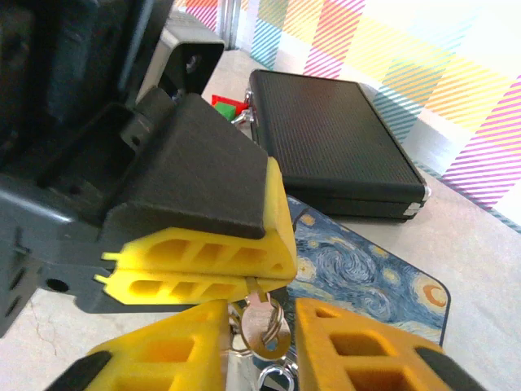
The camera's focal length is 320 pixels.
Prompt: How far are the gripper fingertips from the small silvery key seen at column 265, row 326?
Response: My estimate: 7mm.

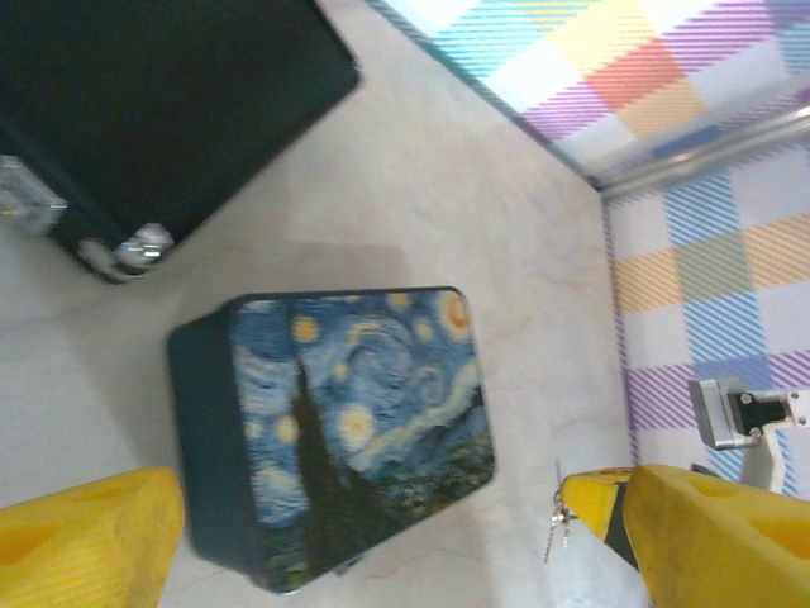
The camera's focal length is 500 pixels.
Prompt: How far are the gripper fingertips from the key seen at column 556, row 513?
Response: My estimate: 263mm.

